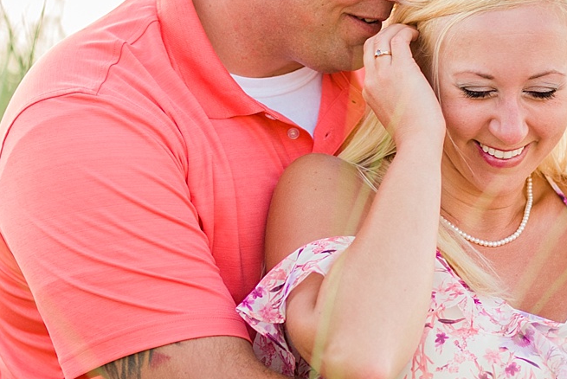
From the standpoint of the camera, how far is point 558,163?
2.67m

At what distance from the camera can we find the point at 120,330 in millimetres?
2173

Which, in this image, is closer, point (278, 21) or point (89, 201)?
point (89, 201)

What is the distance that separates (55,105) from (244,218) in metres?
0.46

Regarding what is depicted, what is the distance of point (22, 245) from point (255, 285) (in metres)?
0.50

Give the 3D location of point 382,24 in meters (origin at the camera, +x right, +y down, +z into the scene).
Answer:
(0.23, -0.39, 2.68)

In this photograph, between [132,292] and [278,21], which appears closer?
[132,292]

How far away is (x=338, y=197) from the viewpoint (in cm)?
239

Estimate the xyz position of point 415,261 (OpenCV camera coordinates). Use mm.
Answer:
(243, 134, 2112)

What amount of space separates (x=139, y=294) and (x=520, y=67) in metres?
0.89

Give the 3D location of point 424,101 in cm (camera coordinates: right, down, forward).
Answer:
(29, -18, 231)

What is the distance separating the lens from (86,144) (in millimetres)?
2280

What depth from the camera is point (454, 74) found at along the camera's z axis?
7.75ft

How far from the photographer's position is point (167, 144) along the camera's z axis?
239 centimetres

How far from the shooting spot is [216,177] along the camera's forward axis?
96.9 inches

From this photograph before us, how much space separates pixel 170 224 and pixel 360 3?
2.44 ft

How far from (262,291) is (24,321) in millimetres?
565

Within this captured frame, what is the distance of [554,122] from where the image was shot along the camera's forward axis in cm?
234

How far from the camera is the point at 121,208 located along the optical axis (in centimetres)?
224

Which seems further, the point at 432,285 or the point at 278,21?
the point at 278,21

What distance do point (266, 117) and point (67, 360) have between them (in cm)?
71
